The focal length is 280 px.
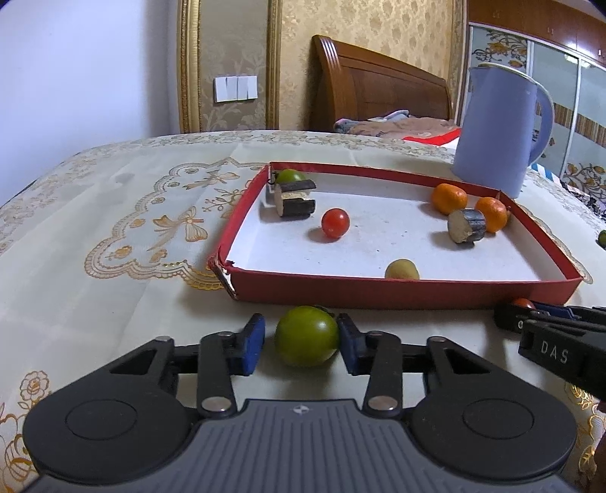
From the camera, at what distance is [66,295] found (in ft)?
0.57

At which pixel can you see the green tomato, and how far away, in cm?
(306,336), 13.0 cm

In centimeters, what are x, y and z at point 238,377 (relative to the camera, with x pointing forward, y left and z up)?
(14.2, 3.3, -6.8)

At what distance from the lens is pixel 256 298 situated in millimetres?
179

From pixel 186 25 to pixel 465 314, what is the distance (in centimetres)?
98.6

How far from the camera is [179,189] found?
0.34 meters

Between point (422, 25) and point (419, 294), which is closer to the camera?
point (419, 294)

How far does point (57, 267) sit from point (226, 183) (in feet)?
0.76

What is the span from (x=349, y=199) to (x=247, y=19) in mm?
911

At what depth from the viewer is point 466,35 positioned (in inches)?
90.04

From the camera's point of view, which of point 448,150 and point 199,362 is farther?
point 448,150

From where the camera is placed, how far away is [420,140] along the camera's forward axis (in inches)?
44.12

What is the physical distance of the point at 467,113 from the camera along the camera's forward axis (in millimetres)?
414

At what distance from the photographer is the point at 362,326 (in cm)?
17.4

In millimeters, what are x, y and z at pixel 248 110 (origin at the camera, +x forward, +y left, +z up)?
(956, 190, 529)

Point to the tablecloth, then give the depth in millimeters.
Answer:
(114, 272), 203 millimeters

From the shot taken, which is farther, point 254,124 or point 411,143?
point 254,124

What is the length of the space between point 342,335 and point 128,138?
0.96 metres

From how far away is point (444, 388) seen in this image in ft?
0.20
